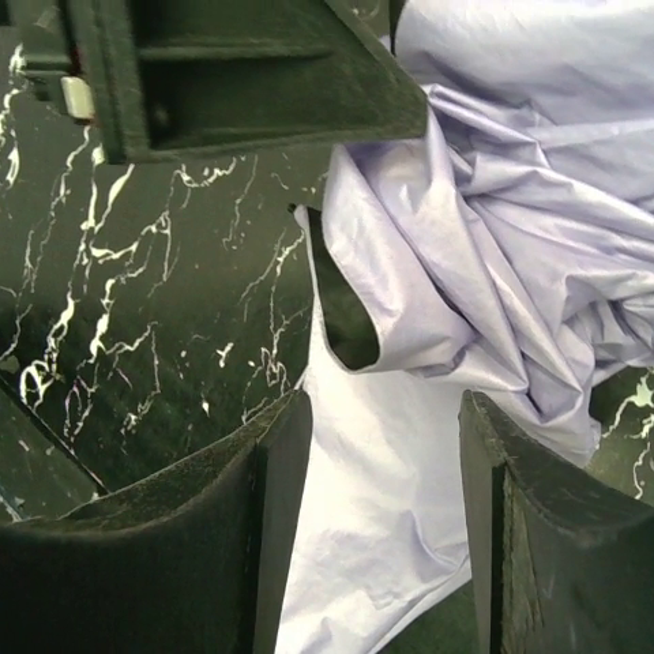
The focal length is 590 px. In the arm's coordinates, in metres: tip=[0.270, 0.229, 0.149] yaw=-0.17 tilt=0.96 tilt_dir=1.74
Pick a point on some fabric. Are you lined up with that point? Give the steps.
Fabric: at (541, 237)
Going straight down, the gripper lands at: (515, 374)
Gap right in the picture ≈ 0.028 m
Gap up in the picture ≈ 0.048 m
Picture right, in the arm's axes = (cos(yaw), sin(yaw)) = (cos(-0.17), sin(-0.17)) = (0.986, -0.169)
Picture up, in the arm's axes = (-sin(yaw), cos(yaw)) = (0.169, 0.986)
Move = gap right × picture right + gap up × picture up = 0.028 × (0.986, -0.169) + 0.048 × (0.169, 0.986) = (0.036, 0.043) m
New position = tip + move = (0.270, 0.229) + (0.036, 0.043) = (0.306, 0.272) m
Length of the move = √(0.036² + 0.043²) = 0.056 m
Lined up (within 0.02 m)? 0.056 ≥ 0.02, so no
